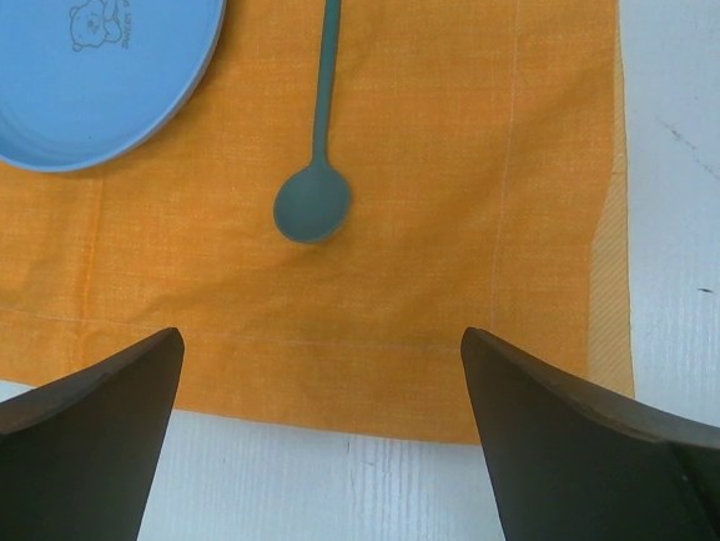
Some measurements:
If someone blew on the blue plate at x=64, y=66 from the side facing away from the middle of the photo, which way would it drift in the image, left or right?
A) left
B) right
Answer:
B) right
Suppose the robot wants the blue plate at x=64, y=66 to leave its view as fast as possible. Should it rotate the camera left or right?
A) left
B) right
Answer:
B) right
